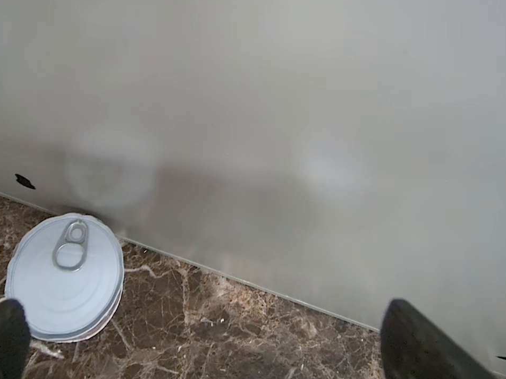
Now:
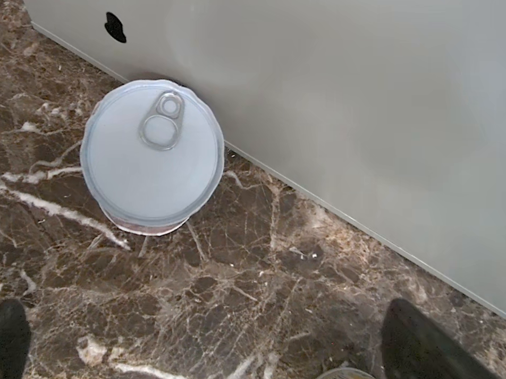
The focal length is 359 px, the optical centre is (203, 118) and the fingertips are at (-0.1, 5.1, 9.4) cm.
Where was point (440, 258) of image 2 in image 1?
[322, 295]
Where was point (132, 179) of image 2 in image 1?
[50, 301]
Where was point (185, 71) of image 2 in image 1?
[87, 202]
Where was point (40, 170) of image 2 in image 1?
out of view
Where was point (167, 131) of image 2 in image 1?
[76, 255]
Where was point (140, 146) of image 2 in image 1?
[55, 272]
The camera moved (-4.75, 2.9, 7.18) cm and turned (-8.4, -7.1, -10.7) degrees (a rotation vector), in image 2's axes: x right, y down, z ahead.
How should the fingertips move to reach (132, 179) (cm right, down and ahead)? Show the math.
Same point in image 1: (50, 301)
Lens distortion: small
With the camera's turn undone = (50, 301) rotated by (8.4, 7.1, 10.7) degrees = (83, 209)
Parallax in x = 83 - 132 = -49 px
Pixels from centre = 83 - 203 = -120 px
Depth = (focal length * move right - pixels from centre * move ahead) / parallax = (359 * (-4.75) - (-120) * 7.18) / (-49) = (-1705.25 - (-861.6)) / (-49) = -843.65 / (-49) = 17.2 cm
Right of the camera = (x - centre x) * depth / focal length = (132 - 203) * 17.2 / 359 = -3.4 cm
Down from the camera = (y - centre y) * depth / focal length = (179 - 118) * 17.2 / 359 = 2.9 cm
From the fingertips = (right, down, depth) - fingertips = (-3.4, 2.9, 17.2) - (-0.1, 5.1, 9.4) = (-3.3, -2.2, 7.8) cm
Would closing now pinch that exact spot? no
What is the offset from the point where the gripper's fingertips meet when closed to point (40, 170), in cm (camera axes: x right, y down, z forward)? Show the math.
Same point in image 1: out of view, so can't triangulate
Depth: about 23.2 cm
Right of the camera: about -10.5 cm
Down from the camera: about 3.1 cm
From the fingertips = (right, down, depth) - fingertips = (-10.5, 3.1, 23.2) - (-0.1, 5.1, 9.4) = (-10.4, -2.0, 13.8) cm
Would closing now pinch that exact spot? no
